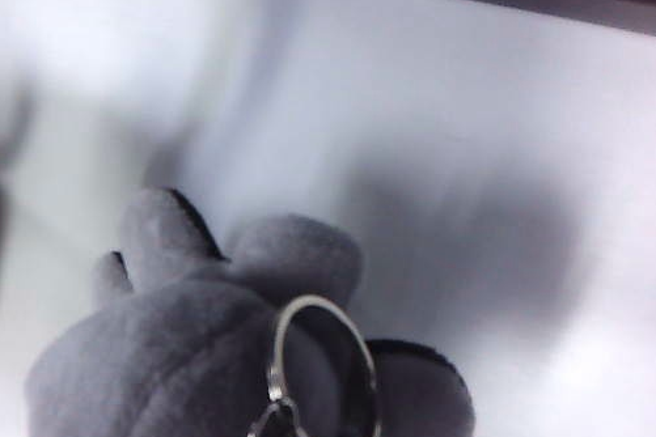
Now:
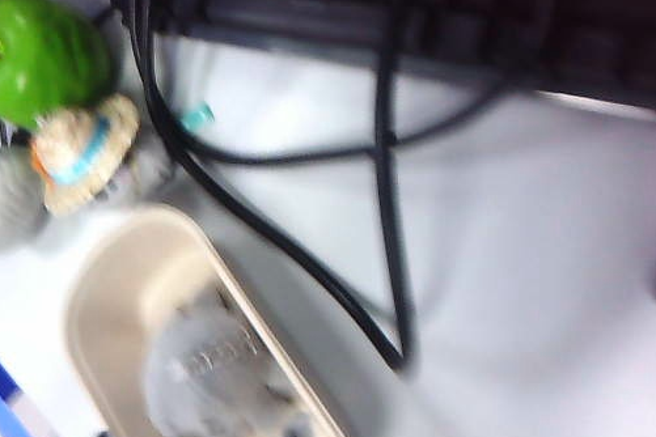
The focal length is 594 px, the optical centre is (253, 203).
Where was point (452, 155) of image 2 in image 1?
out of view
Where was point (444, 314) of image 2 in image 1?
[51, 116]
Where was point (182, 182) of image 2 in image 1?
out of view
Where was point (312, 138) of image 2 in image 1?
out of view
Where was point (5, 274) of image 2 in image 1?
out of view
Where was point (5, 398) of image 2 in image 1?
out of view
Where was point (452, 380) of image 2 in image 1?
[94, 209]
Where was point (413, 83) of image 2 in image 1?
out of view
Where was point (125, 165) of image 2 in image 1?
out of view
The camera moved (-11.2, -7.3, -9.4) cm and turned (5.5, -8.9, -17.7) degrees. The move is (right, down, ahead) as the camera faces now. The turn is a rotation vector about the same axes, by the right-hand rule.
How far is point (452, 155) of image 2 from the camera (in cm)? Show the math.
Match in image 1: out of view, so can't triangulate
Depth ≈ 27.5 cm
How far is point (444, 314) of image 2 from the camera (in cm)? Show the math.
Match in image 1: (51, 116)
Lens distortion: small
Corrected for the turn = (51, 116) rotated by (-5.5, 8.9, 17.7) degrees = (175, 134)
Disparity in x = 175 − 444 = -269 px
Pixels from centre = 175 − 253 = -78 px
Depth = (focal length × move right − pixels from centre × move ahead) ÷ disparity = (594 × (-11.2) − (-78) × (-9.4)) ÷ (-269) = (-6652.8 − 733.2) ÷ (-269) = -7386 ÷ (-269) = 27.5 cm
